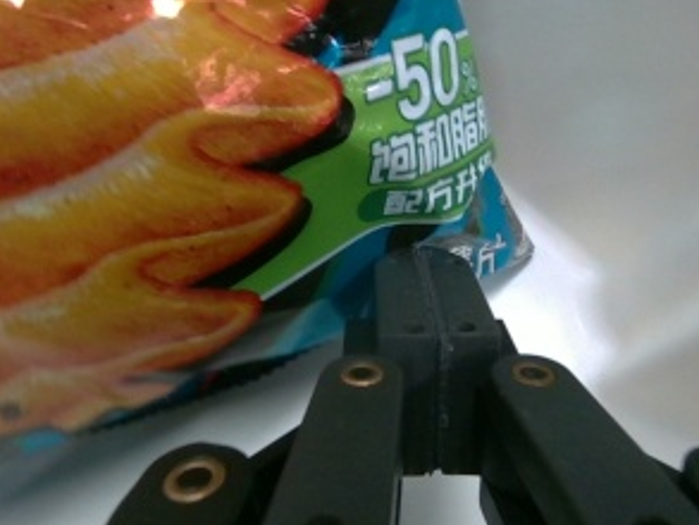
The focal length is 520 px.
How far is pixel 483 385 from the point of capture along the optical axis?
0.077 metres

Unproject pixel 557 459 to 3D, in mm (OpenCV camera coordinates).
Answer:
(23, 22, 56)

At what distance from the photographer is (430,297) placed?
0.091 meters

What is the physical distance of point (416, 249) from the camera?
125 millimetres

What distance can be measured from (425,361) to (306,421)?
0.024 meters

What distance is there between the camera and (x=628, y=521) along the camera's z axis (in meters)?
0.047

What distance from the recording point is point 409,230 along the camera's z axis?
0.396ft

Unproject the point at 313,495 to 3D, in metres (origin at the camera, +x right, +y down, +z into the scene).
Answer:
(-0.004, 0.023, 0.052)

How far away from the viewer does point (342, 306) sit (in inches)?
5.02

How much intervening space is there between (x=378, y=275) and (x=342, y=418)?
43 millimetres

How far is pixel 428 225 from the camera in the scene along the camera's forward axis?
123mm

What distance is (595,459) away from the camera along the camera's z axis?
0.182 ft

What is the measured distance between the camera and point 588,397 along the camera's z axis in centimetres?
6.7

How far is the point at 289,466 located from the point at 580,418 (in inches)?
1.39

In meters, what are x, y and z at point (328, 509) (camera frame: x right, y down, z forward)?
(-0.002, 0.024, 0.050)
